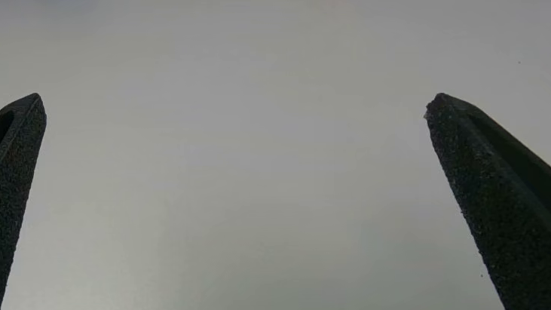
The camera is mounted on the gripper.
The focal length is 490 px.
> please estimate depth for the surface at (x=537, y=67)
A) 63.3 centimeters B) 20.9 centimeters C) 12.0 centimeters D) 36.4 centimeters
D
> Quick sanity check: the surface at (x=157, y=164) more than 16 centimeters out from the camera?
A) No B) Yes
B
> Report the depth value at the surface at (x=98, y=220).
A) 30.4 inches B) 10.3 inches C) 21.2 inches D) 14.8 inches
B
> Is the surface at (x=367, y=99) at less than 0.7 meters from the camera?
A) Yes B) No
A
